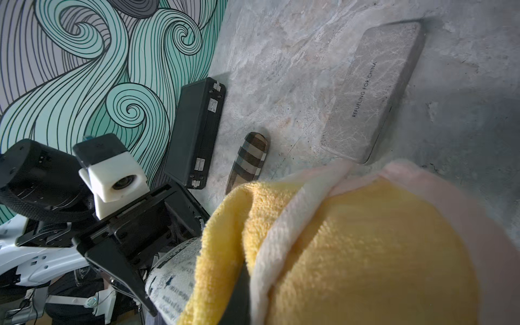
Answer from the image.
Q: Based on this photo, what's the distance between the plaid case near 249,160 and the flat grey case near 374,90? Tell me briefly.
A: Just about 9.2 in.
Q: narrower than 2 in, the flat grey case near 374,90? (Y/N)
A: N
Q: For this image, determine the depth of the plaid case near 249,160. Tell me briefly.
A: Its depth is about 14.6 in.
